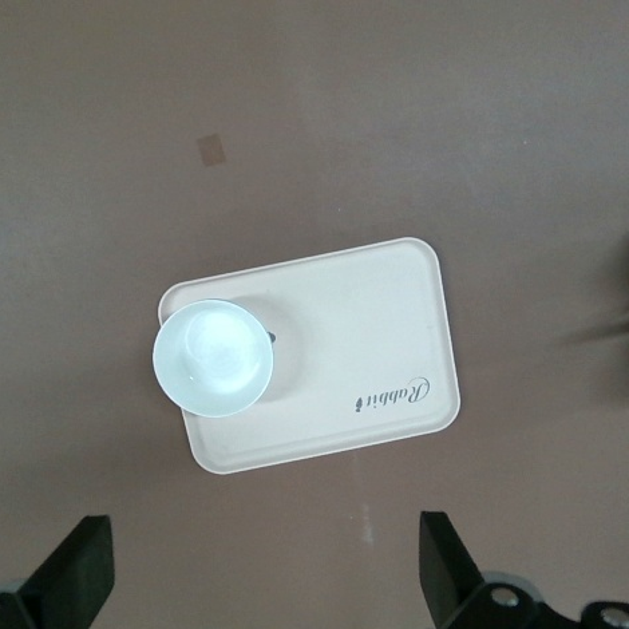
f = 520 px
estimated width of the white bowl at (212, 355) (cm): 12
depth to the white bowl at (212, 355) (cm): 56
